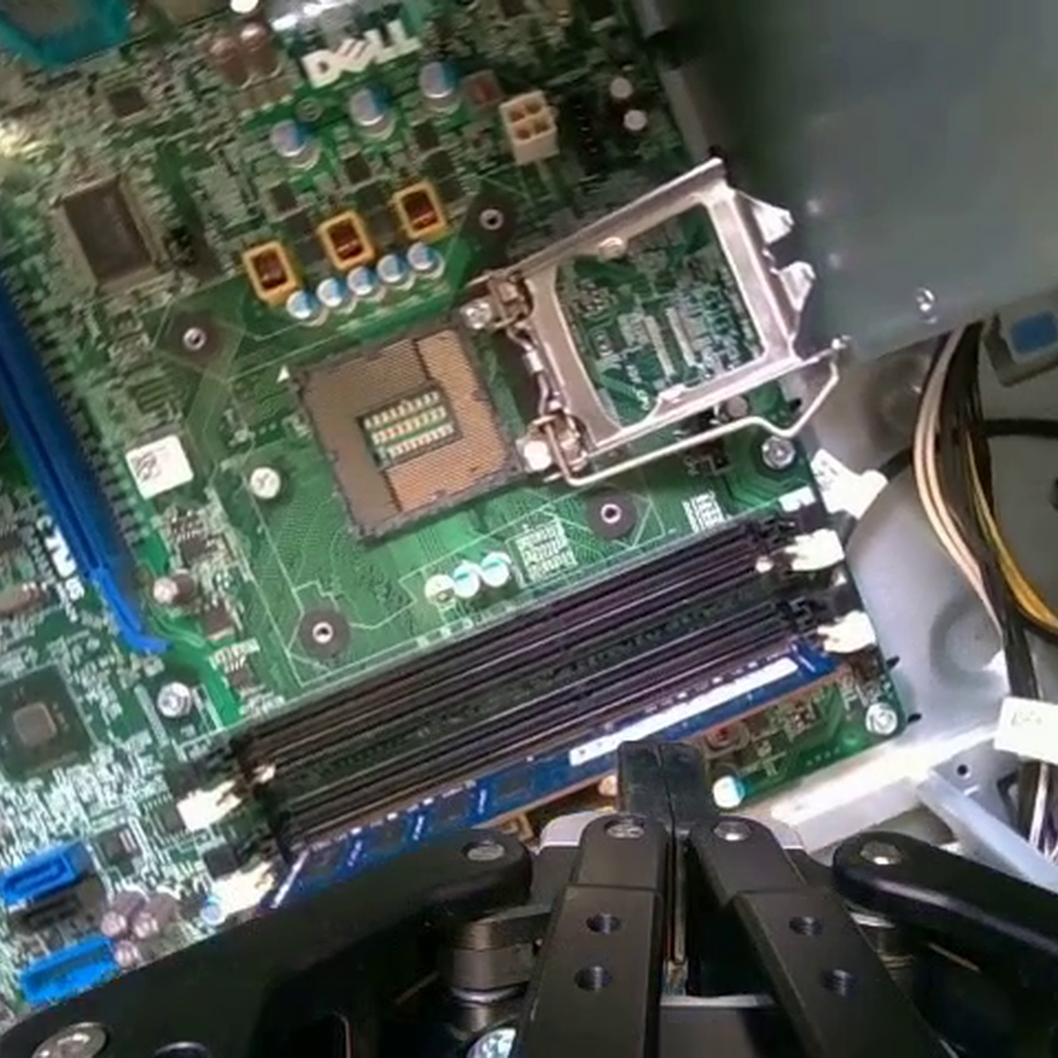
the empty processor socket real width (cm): 4
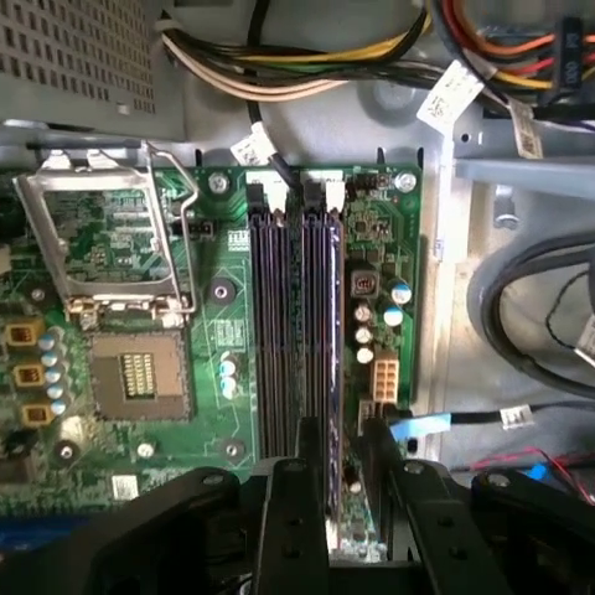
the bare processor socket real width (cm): 4
